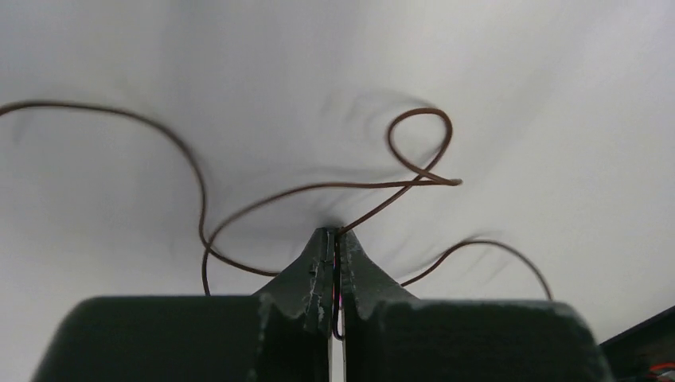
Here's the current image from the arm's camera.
The spot at pixel <504, 314> — depth? A rough figure will do. Write numbers in words.
three centimetres
Between the spot at pixel <304, 19> and the spot at pixel <259, 222>, which is nearer the lens?
the spot at pixel <304, 19>
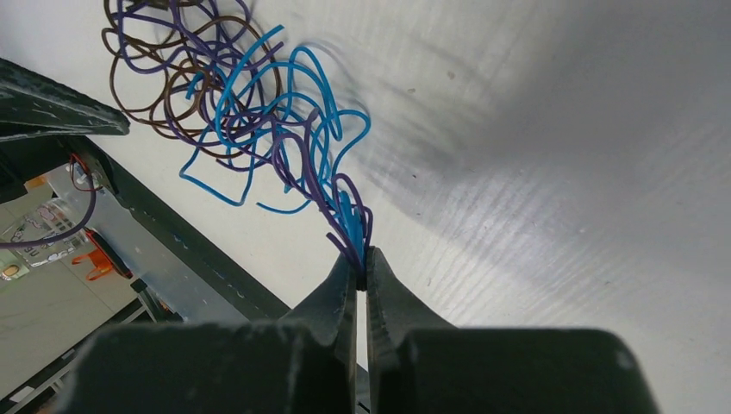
The spot at pixel <685, 373> — depth? A rough figure will do. Write numbers in words.
thirteen centimetres
Between the spot at pixel <576, 25> and the spot at pixel <29, 284>, which is nearer the lens?
the spot at pixel <576, 25>
